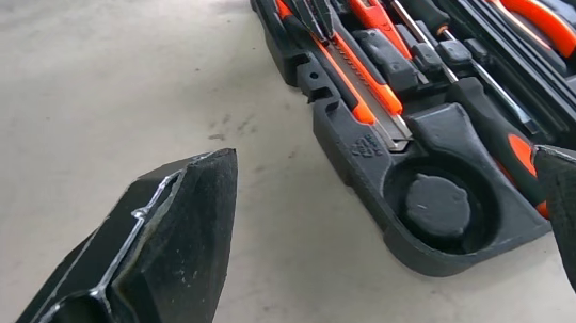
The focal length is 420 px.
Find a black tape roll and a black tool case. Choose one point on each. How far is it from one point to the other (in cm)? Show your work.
Black tape roll: at (432, 204), depth ≈ 20.7 cm
Black tool case: at (358, 147), depth ≈ 21.4 cm
Offset across the image ≈ 4.5 cm
Depth offset = 21.4 - 20.7 = 0.7 cm
Total distance = sqrt(offset across the image^2 + depth offset^2) = sqrt(4.5^2 + 0.7^2) = 4.6 cm
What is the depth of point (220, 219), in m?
0.088
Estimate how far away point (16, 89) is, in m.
0.224
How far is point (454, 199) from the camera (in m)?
0.210
